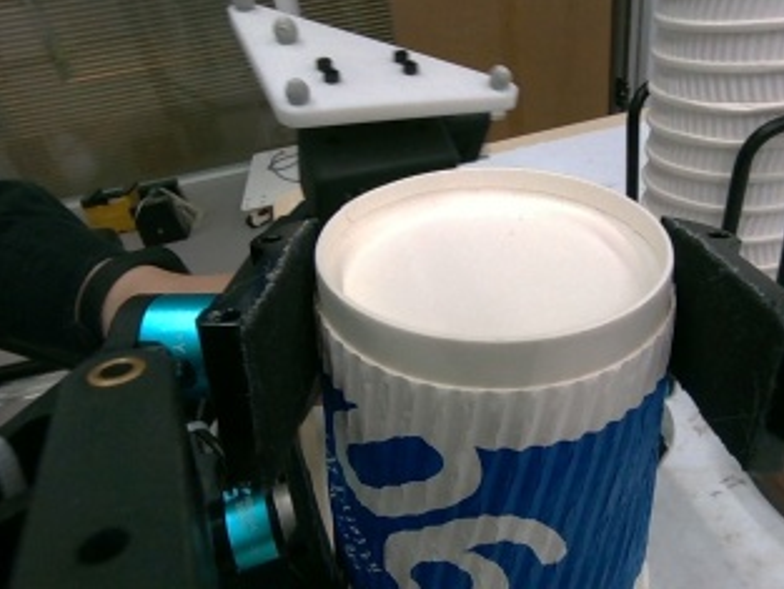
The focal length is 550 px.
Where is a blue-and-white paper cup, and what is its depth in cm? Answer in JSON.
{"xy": [497, 402], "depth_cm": 7.4}
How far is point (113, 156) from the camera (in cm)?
246.1
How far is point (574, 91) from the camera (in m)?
1.897
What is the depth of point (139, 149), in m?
2.481
